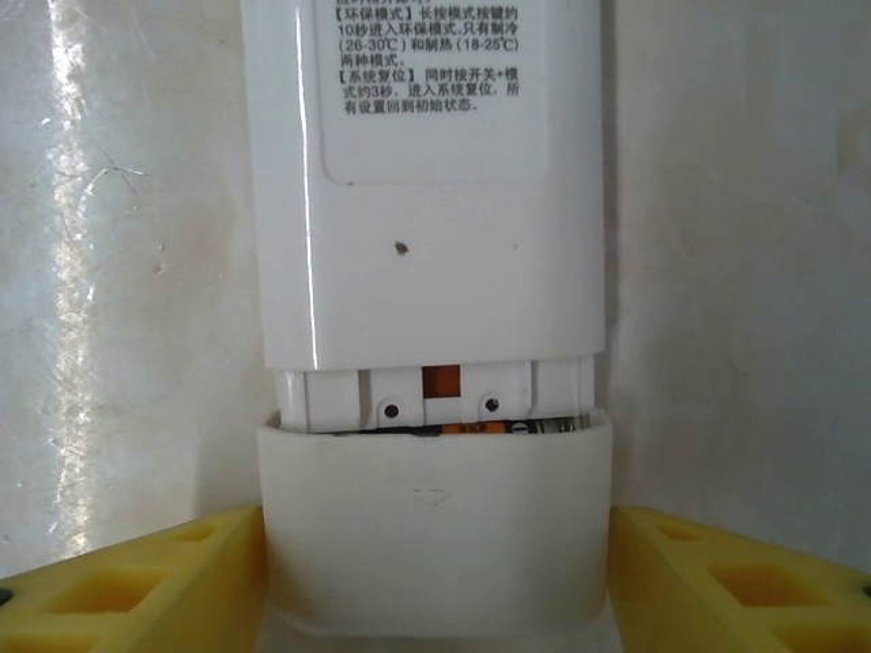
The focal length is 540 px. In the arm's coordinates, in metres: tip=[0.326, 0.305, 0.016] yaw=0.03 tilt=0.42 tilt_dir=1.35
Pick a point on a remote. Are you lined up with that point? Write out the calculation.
Remote: pixel (429, 204)
Where the gripper would land: (439, 534)
Offset right in the picture: about -0.003 m
Offset up in the picture: about 0.054 m
Picture right, in the arm's axes = (cos(yaw), sin(yaw)) = (cos(0.03), sin(0.03)) = (1.000, 0.030)
Picture up, in the arm's axes = (-sin(yaw), cos(yaw)) = (-0.030, 1.000)
Move = offset right * picture right + offset up * picture up = -0.003 * (1.000, 0.030) + 0.054 * (-0.030, 1.000) = (-0.005, 0.054) m
Target = tip + move = (0.326, 0.305) + (-0.005, 0.054) = (0.321, 0.359) m
Distance to move = sqrt((-0.005)^2 + 0.054^2) = 0.054 m
Lined up (within 0.02 m)? 0.054 >= 0.02, so no
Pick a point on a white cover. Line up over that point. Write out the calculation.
White cover: pixel (433, 523)
Where the gripper would land: (439, 534)
Offset right in the picture: about -0.003 m
Offset up in the picture: about 0.007 m
Picture right, in the arm's axes = (cos(yaw), sin(yaw)) = (cos(0.03), sin(0.03)) = (1.000, 0.030)
Picture up, in the arm's axes = (-sin(yaw), cos(yaw)) = (-0.030, 1.000)
Move = offset right * picture right + offset up * picture up = -0.003 * (1.000, 0.030) + 0.007 * (-0.030, 1.000) = (-0.003, 0.007) m
Target = tip + move = (0.326, 0.305) + (-0.003, 0.007) = (0.323, 0.312) m
Distance to move = sqrt((-0.003)^2 + 0.007^2) = 0.008 m
Lined up before moving (within 0.02 m)? 0.008 < 0.02, so yes
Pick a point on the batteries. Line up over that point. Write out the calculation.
Batteries: pixel (477, 429)
Where the gripper would land: (439, 534)
Offset right in the picture: about 0.005 m
Offset up in the picture: about 0.021 m
Picture right, in the arm's axes = (cos(yaw), sin(yaw)) = (cos(0.03), sin(0.03)) = (1.000, 0.030)
Picture up, in the arm's axes = (-sin(yaw), cos(yaw)) = (-0.030, 1.000)
Move = offset right * picture right + offset up * picture up = 0.005 * (1.000, 0.030) + 0.021 * (-0.030, 1.000) = (0.004, 0.021) m
Target = tip + move = (0.326, 0.305) + (0.004, 0.021) = (0.330, 0.326) m
Distance to move = sqrt(0.004^2 + 0.021^2) = 0.021 m
Lined up before moving (within 0.02 m)? 0.021 >= 0.02, so no
